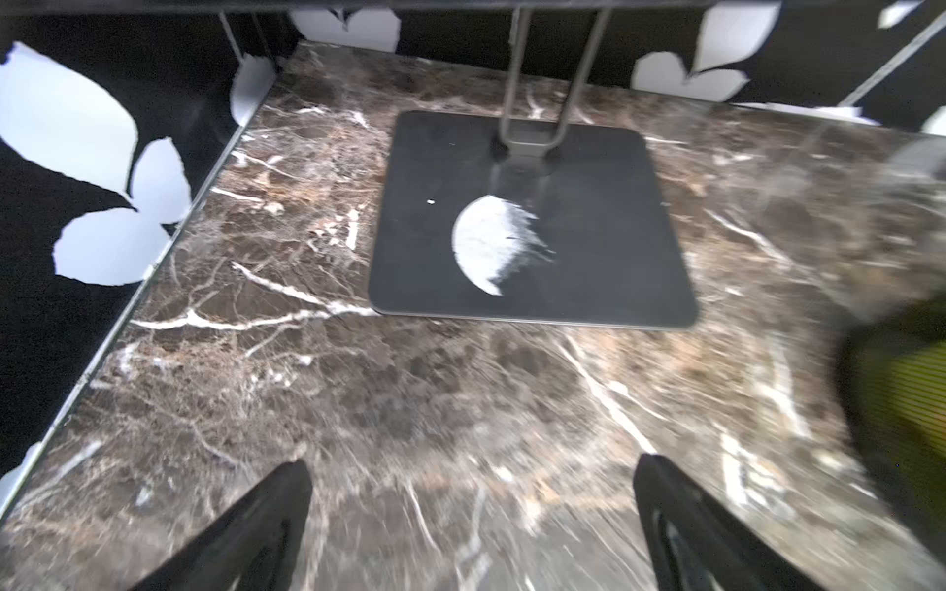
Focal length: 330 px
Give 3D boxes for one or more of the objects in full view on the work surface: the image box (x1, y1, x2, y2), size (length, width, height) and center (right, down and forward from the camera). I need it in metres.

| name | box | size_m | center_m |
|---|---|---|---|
| black metal stand | [369, 9, 698, 328] | [0.290, 0.249, 0.019] | [0.049, -0.113, 0.312] |

